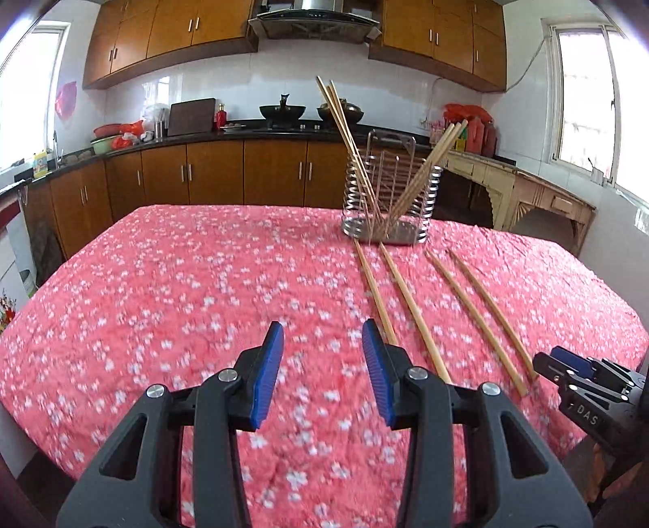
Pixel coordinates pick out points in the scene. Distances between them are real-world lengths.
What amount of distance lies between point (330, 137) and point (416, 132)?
979 mm

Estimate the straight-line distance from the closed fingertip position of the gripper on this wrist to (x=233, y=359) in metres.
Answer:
0.09

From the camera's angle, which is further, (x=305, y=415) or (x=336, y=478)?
(x=305, y=415)

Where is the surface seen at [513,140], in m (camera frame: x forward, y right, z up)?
(1.371, 1.490, 0.970)

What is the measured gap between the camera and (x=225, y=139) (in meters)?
1.27

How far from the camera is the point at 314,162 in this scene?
1392 mm

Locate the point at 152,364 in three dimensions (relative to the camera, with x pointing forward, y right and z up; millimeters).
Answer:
(152, -135, -79)

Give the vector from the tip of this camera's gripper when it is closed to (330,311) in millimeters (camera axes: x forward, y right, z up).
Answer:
(104, 6, -10)

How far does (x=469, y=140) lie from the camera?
1.53 metres

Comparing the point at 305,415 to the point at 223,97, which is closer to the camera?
the point at 305,415

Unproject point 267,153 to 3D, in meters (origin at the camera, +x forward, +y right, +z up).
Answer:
(1.342, -0.332, 0.644)

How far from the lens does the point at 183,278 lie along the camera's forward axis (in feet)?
0.83

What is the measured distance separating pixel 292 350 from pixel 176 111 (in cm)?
221.5

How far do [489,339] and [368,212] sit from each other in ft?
0.80

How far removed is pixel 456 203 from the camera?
1.49 m

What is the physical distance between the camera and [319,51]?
144.7cm

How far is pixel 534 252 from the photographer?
453 mm

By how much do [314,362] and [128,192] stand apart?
1905mm

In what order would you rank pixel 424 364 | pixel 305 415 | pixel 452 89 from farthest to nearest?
pixel 452 89
pixel 424 364
pixel 305 415

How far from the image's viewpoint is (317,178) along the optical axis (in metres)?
1.44

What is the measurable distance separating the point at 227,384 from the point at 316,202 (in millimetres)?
1515

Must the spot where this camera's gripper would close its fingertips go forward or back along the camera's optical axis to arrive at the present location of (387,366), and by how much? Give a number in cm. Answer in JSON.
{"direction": "back", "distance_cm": 5.0}

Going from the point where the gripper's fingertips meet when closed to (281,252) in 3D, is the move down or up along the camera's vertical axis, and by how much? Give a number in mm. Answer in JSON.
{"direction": "up", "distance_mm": 51}

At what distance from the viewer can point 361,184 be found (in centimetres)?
35.0

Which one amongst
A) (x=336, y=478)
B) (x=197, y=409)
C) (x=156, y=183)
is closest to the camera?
(x=197, y=409)

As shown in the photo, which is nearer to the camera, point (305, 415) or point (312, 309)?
point (305, 415)

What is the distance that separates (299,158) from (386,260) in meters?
1.23
